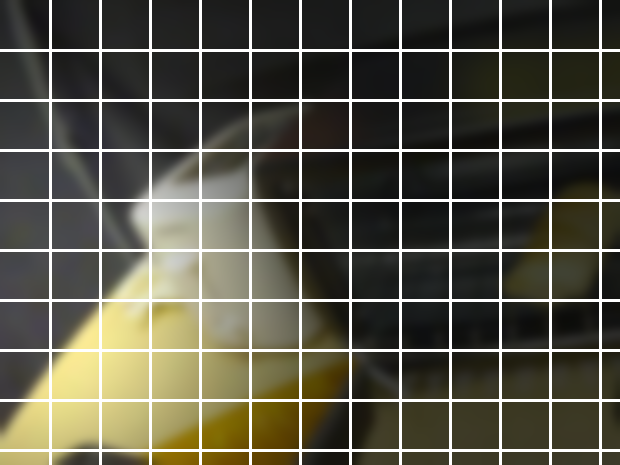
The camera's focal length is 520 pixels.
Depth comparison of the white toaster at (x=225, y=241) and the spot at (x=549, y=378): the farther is the white toaster at (x=225, y=241).
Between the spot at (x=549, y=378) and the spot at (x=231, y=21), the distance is 63.6 centimeters.
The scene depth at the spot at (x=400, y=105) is 28.4 centimeters.
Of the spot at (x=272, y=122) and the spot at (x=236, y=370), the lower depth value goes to the spot at (x=236, y=370).
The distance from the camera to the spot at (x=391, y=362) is 34.9 centimeters.
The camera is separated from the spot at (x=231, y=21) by 66.7 centimeters.
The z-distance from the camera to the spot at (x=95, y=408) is 44.7 centimeters.
